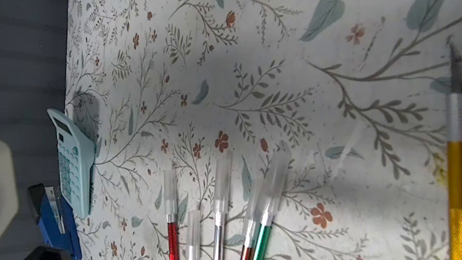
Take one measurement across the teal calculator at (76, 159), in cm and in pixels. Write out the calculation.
Physical size ~ 14.4 cm
Edges: (69, 117), (86, 217)
Size in the image = sqrt((86 - 69)**2 + (217 - 117)**2) = 101 px
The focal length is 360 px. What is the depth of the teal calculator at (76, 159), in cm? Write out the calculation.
Depth = focal length * physical size / size in the image = 360 * 14.4 / 101 = 51.3 cm
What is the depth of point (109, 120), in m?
0.494
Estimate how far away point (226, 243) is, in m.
0.289
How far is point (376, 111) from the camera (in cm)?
19.3
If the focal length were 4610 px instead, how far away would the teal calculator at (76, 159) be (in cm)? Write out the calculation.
Depth = focal length * physical size / size in the image = 4610 * 14.4 / 101 = 657.3 cm
